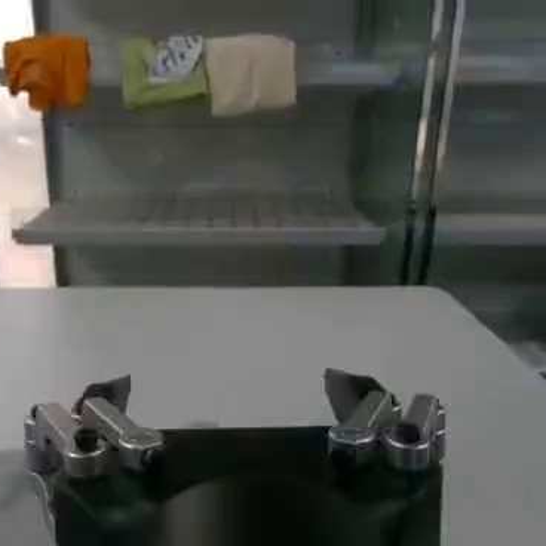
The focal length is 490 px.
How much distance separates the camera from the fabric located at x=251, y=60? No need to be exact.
Around 106 centimetres

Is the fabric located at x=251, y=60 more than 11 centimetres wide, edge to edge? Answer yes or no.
Yes

